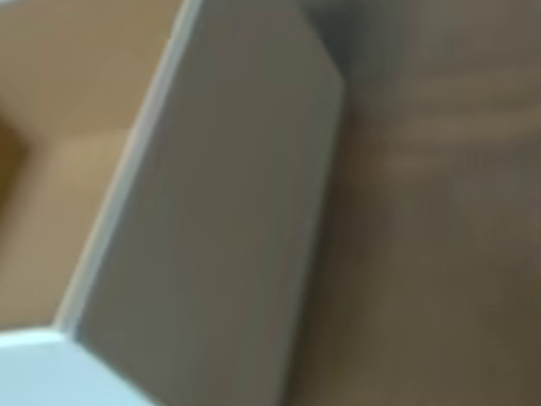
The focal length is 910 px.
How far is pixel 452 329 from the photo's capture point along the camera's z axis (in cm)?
29.5

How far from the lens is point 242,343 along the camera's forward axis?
11.52 inches

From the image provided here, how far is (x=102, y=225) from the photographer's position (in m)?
0.242

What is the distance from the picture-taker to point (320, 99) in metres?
0.369

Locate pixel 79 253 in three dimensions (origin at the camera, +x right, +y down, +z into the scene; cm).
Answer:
(-8.3, 2.2, 40.9)

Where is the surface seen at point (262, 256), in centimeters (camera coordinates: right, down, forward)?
(-0.2, 1.8, 31.0)

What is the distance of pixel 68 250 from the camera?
414 mm

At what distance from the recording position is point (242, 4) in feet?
1.057

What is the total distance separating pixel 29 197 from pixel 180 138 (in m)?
0.201

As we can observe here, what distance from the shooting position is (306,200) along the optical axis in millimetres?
347

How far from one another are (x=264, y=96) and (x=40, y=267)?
0.492 feet

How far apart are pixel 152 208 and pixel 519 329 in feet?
0.396

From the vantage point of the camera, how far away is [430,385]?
0.941 feet

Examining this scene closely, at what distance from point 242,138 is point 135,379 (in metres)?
0.097

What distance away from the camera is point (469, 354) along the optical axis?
0.939 ft

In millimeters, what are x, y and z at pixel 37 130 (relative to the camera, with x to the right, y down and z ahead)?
(-115, -37, 463)

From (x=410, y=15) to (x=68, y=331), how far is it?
0.786 feet
